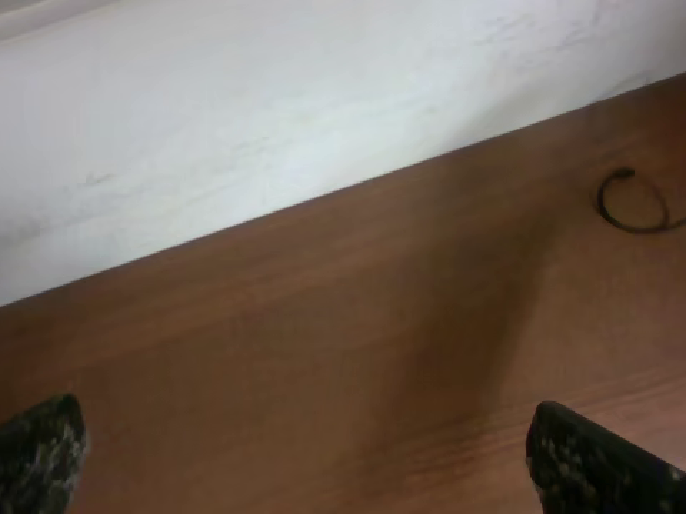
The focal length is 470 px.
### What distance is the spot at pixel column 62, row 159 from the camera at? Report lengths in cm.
It's roughly 53.0cm from the lens.

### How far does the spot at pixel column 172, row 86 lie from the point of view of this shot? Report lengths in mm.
The spot at pixel column 172, row 86 sits about 504mm away.

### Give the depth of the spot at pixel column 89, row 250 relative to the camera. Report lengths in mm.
Roughly 664mm.

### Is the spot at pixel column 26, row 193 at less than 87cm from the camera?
Yes

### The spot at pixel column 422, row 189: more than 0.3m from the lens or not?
Yes

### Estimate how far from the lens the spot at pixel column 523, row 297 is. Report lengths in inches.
23.7in, roughly.

